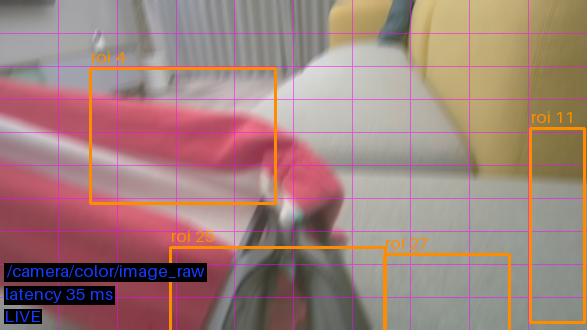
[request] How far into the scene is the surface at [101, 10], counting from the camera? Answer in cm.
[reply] 306.1 centimetres
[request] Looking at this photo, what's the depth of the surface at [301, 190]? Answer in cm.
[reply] 8.7 centimetres
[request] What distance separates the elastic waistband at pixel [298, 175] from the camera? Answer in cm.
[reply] 9.0 centimetres
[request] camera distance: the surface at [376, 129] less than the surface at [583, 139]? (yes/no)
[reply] no
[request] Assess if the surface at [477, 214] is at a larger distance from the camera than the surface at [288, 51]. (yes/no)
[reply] no
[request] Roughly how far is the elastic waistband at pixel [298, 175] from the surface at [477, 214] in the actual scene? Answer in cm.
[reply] 30.8 centimetres
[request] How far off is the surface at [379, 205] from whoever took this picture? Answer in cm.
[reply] 36.4 centimetres
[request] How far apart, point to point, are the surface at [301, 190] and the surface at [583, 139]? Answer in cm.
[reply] 57.3 centimetres
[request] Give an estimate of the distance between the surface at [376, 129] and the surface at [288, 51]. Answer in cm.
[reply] 338.6 centimetres
